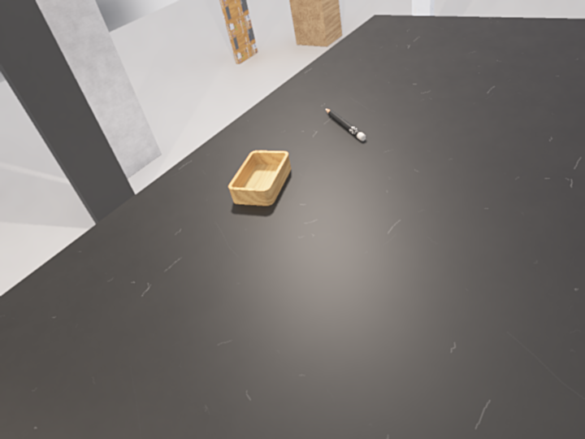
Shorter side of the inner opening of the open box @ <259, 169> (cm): 4.2
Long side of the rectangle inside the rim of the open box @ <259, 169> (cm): 6.8
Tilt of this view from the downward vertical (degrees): 50
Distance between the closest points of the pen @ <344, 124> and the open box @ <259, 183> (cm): 9.1
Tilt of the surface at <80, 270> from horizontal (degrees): 0
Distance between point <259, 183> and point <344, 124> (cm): 14.3
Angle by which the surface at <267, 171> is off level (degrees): 0
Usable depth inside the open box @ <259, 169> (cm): 1.7
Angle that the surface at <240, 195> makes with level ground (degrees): 90
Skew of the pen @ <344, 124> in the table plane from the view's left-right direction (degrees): 66
